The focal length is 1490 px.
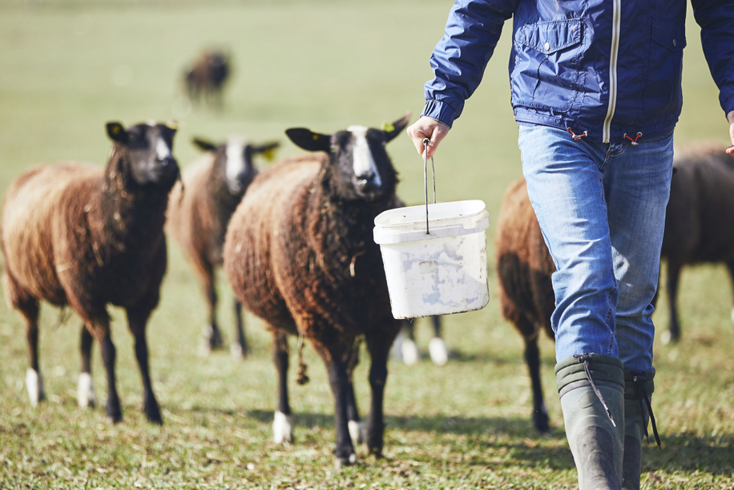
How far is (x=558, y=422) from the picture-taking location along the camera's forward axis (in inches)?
391

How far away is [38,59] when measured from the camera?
67018 mm

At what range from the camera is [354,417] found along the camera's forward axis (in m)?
9.60

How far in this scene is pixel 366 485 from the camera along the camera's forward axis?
7.57 metres

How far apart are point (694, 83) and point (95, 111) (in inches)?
836

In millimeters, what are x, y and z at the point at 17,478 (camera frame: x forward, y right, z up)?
(7775, -1828, -1219)

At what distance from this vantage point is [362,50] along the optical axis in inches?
2861

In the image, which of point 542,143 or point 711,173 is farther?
point 711,173

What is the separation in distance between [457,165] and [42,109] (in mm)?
21484

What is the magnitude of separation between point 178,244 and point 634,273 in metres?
11.0

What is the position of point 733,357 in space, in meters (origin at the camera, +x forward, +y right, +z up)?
(12.78, 3.15, -0.96)

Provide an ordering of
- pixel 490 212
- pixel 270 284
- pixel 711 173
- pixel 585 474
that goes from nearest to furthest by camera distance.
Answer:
pixel 585 474, pixel 270 284, pixel 711 173, pixel 490 212

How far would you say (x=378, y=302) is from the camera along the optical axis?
865 cm

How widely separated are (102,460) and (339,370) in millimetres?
1462

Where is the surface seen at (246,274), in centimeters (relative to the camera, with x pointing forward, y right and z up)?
(990, -80, -20)

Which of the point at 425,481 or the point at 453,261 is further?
the point at 425,481

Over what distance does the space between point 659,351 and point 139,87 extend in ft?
158

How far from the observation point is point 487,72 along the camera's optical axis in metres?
64.1

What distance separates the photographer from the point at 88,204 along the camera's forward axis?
10726mm

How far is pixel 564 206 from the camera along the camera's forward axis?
5.21m

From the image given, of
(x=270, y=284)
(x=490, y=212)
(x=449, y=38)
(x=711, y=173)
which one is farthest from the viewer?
(x=490, y=212)

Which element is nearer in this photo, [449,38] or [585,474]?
[585,474]

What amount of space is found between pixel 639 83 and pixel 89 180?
6.68m
